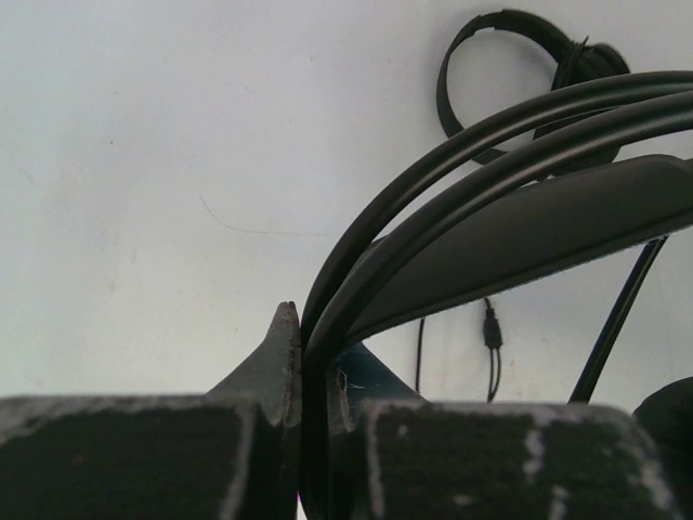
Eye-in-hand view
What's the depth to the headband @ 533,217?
9.3 centimetres.
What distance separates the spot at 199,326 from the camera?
38.2 centimetres.
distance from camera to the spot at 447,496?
3.1 centimetres.
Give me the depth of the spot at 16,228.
37.7 centimetres.
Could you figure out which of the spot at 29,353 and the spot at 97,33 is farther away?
The spot at 97,33.
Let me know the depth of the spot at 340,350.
9.5 centimetres.
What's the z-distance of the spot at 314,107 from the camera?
43.5 centimetres.
